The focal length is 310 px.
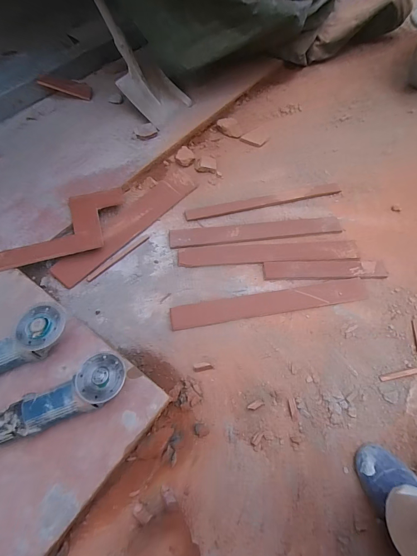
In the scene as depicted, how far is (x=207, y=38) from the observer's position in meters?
0.983

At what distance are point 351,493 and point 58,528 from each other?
0.517 metres

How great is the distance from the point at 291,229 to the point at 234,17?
0.706m

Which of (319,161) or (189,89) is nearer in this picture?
(319,161)

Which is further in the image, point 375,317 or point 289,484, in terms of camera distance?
point 375,317

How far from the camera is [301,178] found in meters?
1.046

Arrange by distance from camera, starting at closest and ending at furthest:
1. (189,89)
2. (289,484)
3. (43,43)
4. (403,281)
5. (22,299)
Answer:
(289,484) → (22,299) → (403,281) → (189,89) → (43,43)

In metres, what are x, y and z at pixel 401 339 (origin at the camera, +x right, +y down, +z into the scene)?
(0.461, 0.146, 0.739)

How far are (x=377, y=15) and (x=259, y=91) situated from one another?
2.304 feet

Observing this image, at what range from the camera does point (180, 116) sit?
44.49 inches

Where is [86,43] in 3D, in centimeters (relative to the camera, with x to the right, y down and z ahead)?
(-53.9, -104.1, 137.3)

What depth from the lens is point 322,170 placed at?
3.497 feet

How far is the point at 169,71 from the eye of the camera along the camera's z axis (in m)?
1.175

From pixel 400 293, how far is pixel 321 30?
1270 millimetres

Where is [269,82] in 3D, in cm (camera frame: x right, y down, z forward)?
(27.2, -87.1, 138.2)

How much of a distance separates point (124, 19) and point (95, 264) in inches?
34.21

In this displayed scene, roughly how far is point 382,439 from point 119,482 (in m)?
0.521

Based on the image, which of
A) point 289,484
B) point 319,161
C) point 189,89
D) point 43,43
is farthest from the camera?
point 43,43

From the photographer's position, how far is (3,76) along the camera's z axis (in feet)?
4.039

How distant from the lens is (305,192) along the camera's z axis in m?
1.005

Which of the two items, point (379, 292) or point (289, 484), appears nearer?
point (289, 484)

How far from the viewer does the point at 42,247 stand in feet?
2.711

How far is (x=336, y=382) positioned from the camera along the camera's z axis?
68.4 cm
